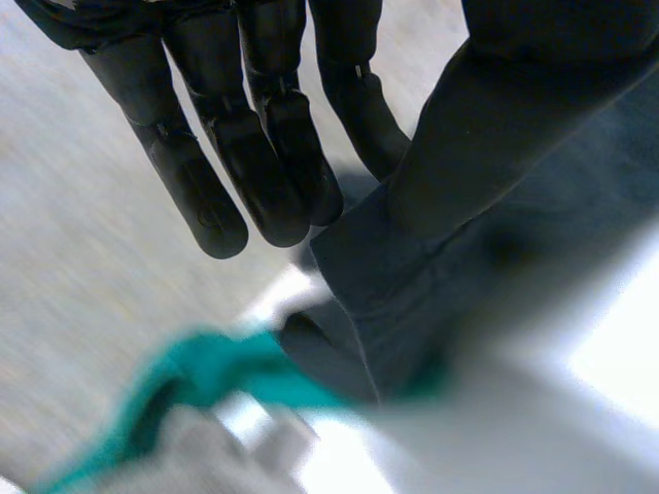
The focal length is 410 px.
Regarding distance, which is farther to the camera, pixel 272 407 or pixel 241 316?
pixel 241 316

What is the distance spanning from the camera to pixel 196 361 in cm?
37.7

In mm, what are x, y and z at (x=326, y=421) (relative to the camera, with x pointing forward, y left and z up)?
(264, 2, -112)

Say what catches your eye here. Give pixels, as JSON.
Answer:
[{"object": "garment", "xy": [494, 257]}]

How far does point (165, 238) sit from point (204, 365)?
28.0 cm

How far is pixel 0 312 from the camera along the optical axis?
1.742 ft

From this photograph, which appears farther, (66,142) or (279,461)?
(66,142)

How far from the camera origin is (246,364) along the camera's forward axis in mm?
355

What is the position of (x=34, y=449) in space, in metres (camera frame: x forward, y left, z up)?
(0.557, 0.411, -0.276)

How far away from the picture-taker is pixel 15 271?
53.3 centimetres

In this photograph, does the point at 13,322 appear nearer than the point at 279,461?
No

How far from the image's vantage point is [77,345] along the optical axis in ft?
1.846

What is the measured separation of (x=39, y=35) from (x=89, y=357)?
0.437 metres

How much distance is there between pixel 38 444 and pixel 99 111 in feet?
1.539

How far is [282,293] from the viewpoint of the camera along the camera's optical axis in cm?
58.0

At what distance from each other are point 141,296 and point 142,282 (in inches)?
0.83

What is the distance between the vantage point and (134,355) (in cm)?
58.8

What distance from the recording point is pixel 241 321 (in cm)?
62.8
